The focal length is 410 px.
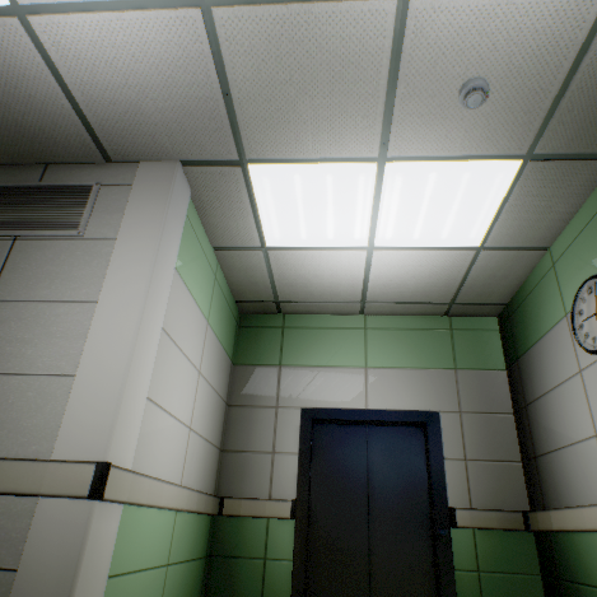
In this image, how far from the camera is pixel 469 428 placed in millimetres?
4175

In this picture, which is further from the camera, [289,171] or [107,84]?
[289,171]

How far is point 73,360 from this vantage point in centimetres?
236

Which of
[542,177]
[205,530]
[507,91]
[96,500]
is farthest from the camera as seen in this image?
[205,530]

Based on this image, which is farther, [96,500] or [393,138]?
[393,138]

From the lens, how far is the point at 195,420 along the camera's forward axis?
3433mm

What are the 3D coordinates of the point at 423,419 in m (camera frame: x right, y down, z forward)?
(1.34, 1.31, 4.23)

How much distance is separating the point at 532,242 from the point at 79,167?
12.4ft

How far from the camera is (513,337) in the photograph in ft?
14.2

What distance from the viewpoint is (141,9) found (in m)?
2.31

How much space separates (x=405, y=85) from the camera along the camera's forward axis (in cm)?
255

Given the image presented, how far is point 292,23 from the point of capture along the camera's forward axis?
2309mm

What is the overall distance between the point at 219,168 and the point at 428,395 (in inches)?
123

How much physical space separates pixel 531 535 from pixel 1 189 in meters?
5.37

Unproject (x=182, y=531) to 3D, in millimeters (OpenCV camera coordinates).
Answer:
(-927, 1872, 3089)

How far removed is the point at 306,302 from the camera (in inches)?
189

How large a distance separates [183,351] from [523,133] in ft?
9.32

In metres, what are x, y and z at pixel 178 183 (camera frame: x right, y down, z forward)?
(-0.88, -0.82, 3.11)

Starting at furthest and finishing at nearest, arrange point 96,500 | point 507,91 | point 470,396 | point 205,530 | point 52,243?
point 470,396 → point 205,530 → point 52,243 → point 507,91 → point 96,500

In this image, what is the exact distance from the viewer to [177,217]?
3067 millimetres

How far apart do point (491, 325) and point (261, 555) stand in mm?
3578

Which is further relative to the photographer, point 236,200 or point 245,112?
point 236,200

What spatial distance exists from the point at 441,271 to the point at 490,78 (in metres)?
1.94
